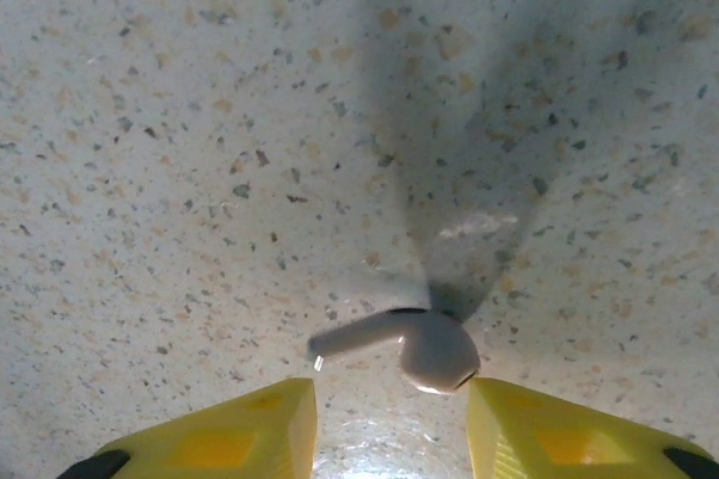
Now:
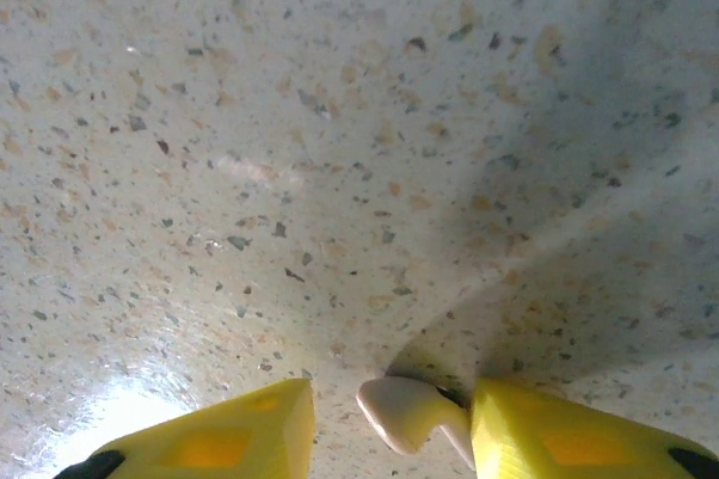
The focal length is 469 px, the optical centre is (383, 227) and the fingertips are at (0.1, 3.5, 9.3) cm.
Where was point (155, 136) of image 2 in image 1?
[140, 126]
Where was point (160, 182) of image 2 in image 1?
[165, 167]
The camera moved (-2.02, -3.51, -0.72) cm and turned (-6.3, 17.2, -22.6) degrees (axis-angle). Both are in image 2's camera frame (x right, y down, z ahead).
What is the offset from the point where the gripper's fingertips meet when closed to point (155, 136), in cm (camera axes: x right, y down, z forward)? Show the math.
Same point in image 1: (140, 126)
Lens distortion: small
With the camera's turn undone = (140, 126) rotated by (6.3, -17.2, 22.6) degrees = (0, -103)
Disparity in y = -103 - 136 = -239 px
Pixels from centre = -103 - 227 = -330 px
Depth = (focal length × move down - pixels from centre × move ahead) / disparity = (469 × (-3.51) - (-330) × (-0.72)) / (-239) = (-1646.19 - 237.6) / (-239) = -1883.79 / (-239) = 7.9 cm
Right of the camera = (x - centre x) × depth / focal length = (155 - 383) × 7.9 / 469 = -3.8 cm
Down from the camera = (y - centre y) × depth / focal length = (136 - 227) × 7.9 / 469 = -1.5 cm
Offset = (right, down, depth) - fingertips = (-3.8, -1.5, 7.9) - (0.1, 3.5, 9.3) = (-3.9, -5.0, -1.4) cm
Is that point where the fingertips would close? no
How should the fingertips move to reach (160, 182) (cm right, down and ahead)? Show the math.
Same point in image 1: (165, 167)
Lens distortion: small
With the camera's turn undone = (165, 167) rotated by (6.3, -17.2, 22.6) degrees = (17, -36)
Disparity in y = -36 - 182 = -218 px
Pixels from centre = -36 - 227 = -263 px
Depth = (focal length × move down - pixels from centre × move ahead) / disparity = (469 × (-3.51) - (-263) × (-0.72)) / (-218) = (-1646.19 - 189.36) / (-218) = -1835.55 / (-218) = 8.4 cm
Right of the camera = (x - centre x) × depth / focal length = (160 - 383) × 8.4 / 469 = -4.0 cm
Down from the camera = (y - centre y) × depth / focal length = (182 - 227) × 8.4 / 469 = -0.8 cm
Offset = (right, down, depth) - fingertips = (-4.0, -0.8, 8.4) - (0.1, 3.5, 9.3) = (-4.1, -4.3, -0.9) cm
Is that point where the fingertips would close? no
